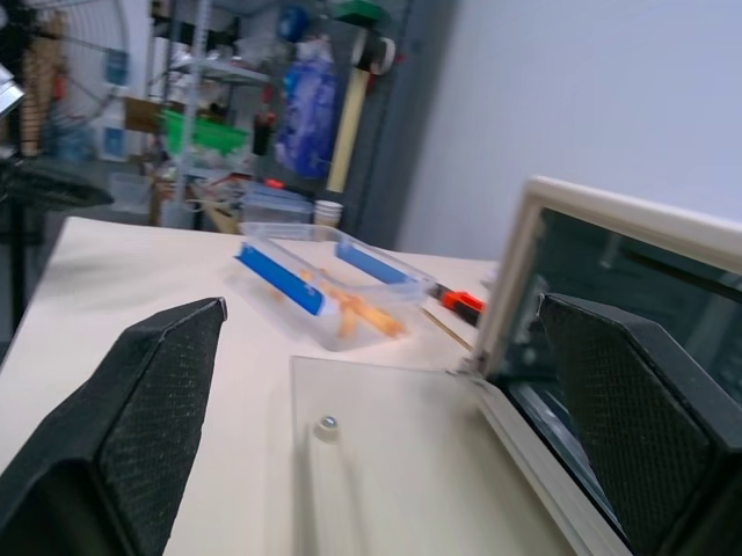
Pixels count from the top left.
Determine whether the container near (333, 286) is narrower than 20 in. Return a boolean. True
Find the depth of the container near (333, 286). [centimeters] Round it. 41 cm.
